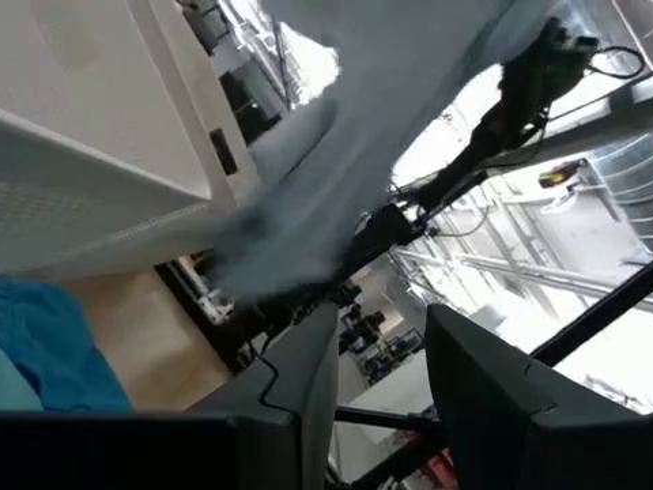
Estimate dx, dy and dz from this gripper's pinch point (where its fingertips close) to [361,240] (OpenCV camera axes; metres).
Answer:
(0.048, -0.029, 0.691)

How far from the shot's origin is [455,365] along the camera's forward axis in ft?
0.270

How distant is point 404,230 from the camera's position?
2.641 feet

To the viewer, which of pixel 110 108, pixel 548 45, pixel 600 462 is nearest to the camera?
pixel 600 462

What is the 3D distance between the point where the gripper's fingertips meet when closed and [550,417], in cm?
5.5

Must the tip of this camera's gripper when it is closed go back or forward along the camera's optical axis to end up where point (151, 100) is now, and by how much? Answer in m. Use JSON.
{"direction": "forward", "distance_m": 0.176}

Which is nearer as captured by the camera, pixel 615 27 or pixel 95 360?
pixel 95 360

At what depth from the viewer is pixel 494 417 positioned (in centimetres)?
6.7

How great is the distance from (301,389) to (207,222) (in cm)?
36.8

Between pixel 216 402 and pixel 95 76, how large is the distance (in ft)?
0.946

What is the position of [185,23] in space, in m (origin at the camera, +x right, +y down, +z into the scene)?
(-0.202, -0.318, 0.643)

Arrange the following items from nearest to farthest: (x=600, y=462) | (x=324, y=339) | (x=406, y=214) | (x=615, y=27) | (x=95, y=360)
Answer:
(x=600, y=462) → (x=324, y=339) → (x=95, y=360) → (x=406, y=214) → (x=615, y=27)

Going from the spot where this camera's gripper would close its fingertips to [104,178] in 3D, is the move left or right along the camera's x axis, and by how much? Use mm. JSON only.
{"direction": "left", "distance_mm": 91}

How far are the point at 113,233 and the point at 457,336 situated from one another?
0.794 feet

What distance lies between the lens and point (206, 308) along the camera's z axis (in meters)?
0.787

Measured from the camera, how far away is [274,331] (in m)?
0.771

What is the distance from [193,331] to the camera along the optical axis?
73.8 cm

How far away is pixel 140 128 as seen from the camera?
28.5cm

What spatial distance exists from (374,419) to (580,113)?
189.6cm

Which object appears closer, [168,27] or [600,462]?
[600,462]

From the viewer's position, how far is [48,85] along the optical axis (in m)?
0.285

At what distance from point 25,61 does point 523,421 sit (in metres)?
0.342

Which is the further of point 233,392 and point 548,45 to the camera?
point 548,45

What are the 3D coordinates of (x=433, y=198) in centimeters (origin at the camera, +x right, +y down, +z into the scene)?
(20.1, -8.8, 82.0)

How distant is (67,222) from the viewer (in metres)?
0.200

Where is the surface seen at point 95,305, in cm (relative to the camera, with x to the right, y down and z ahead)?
(-26.7, 7.0, 52.1)

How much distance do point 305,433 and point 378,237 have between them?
0.747 meters
